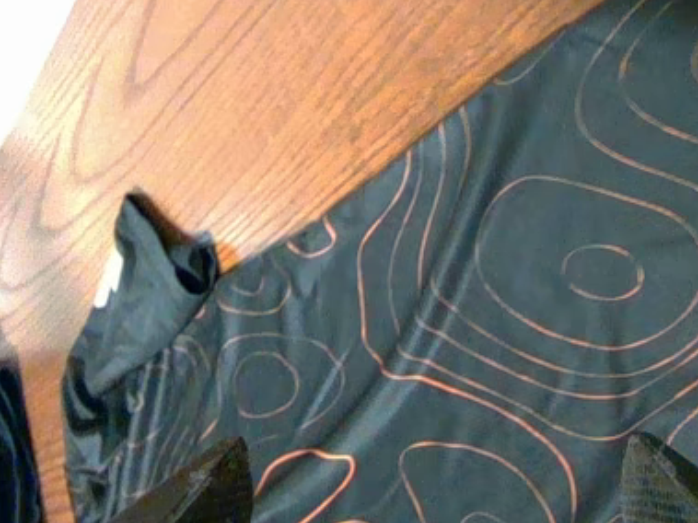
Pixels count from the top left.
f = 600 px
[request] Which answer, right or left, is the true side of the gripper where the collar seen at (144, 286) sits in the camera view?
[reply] Left
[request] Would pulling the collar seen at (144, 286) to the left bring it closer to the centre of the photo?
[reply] No
